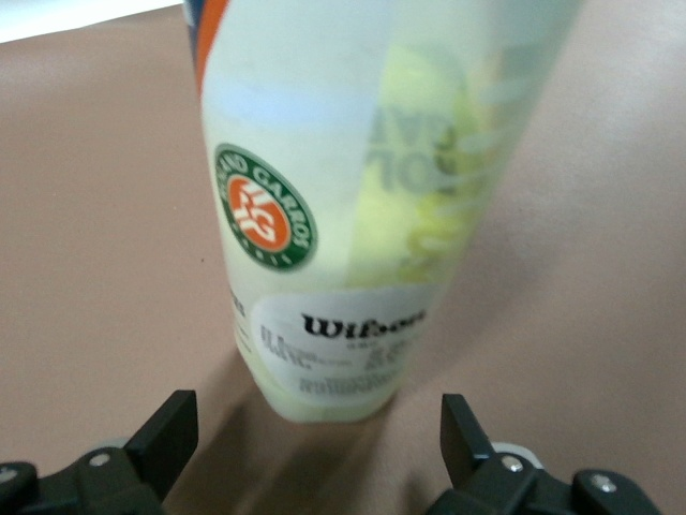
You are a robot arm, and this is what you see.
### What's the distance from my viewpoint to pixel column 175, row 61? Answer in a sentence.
The distance between the lens and pixel column 175, row 61 is 14 inches.

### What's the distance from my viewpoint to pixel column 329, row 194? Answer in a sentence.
The distance between the lens and pixel column 329, row 194 is 3 inches.

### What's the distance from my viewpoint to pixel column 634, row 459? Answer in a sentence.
The distance between the lens and pixel column 634, row 459 is 7 inches.

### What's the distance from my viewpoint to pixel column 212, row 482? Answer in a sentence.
The distance between the lens and pixel column 212, row 482 is 6 inches.

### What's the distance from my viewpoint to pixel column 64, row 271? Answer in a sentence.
The distance between the lens and pixel column 64, row 271 is 8 inches.

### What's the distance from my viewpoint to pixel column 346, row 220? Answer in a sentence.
The distance between the lens and pixel column 346, row 220 is 3 inches.

